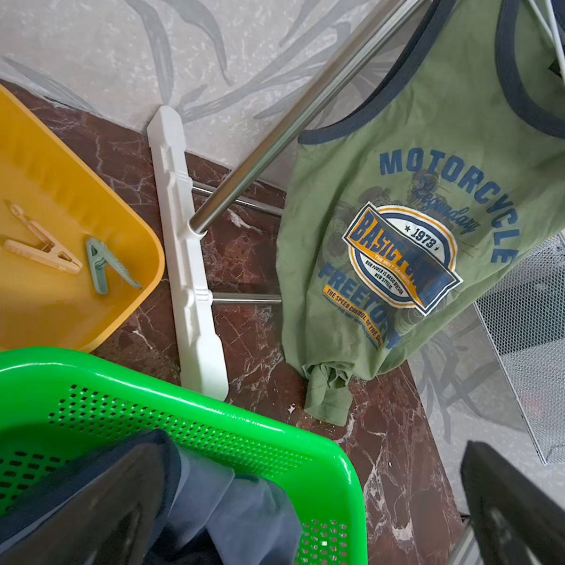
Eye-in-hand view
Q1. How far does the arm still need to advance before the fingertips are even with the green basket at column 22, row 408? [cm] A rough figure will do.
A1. Around 10 centimeters to go.

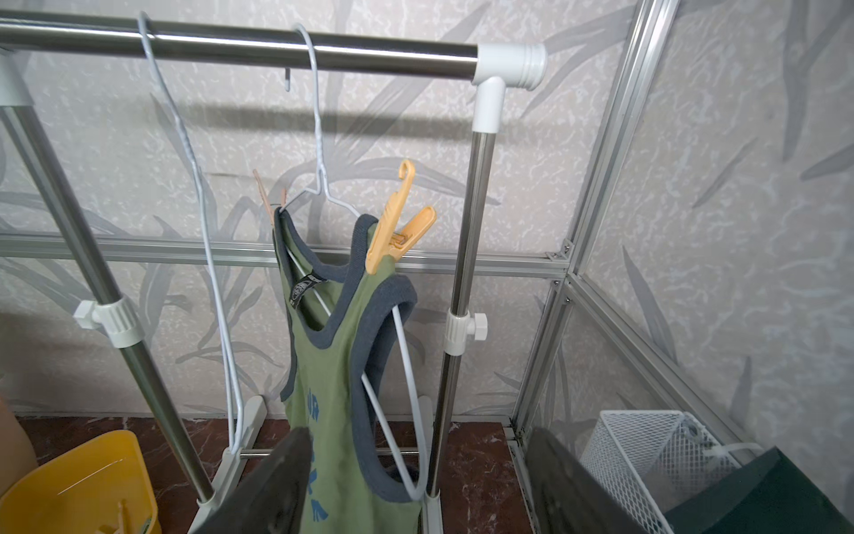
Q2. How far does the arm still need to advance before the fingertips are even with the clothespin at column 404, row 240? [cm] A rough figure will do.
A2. Around 12 centimeters to go.

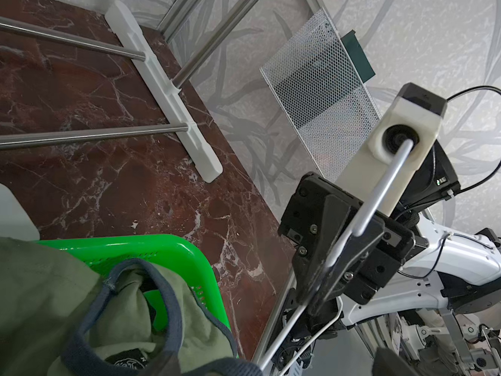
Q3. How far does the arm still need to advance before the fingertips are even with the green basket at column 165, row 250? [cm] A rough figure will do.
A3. Around 21 centimeters to go.

